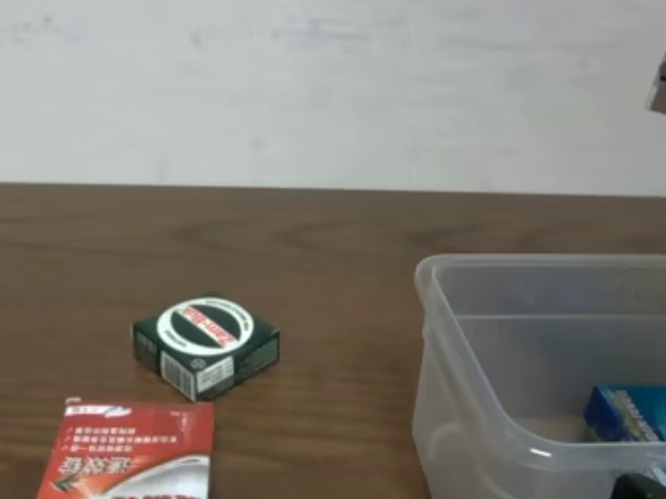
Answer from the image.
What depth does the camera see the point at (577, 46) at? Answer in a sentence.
The distance between the lens and the point at (577, 46) is 59.7cm.

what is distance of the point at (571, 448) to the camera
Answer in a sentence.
Looking through the camera, the point at (571, 448) is about 21.8cm away.

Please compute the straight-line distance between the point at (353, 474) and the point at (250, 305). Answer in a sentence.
A string stretched from the point at (353, 474) to the point at (250, 305) would measure 15.8cm.

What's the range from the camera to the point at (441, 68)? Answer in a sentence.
The depth of the point at (441, 68) is 59.0cm.

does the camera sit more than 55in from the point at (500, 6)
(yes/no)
No.

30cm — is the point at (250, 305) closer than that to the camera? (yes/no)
No.

